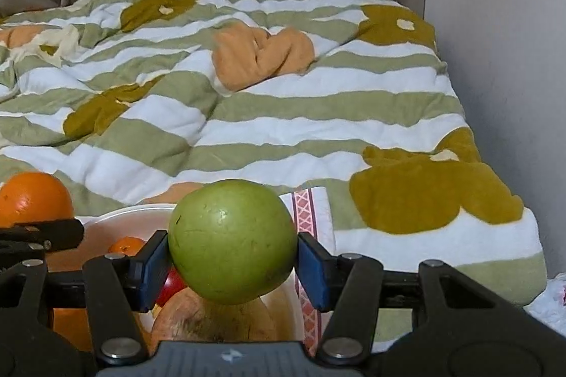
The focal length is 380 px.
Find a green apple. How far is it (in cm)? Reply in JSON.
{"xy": [231, 240], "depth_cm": 11.7}
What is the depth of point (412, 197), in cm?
40.4
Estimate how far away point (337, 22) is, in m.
0.831
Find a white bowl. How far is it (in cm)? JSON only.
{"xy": [134, 215], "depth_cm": 27.6}
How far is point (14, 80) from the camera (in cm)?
85.4
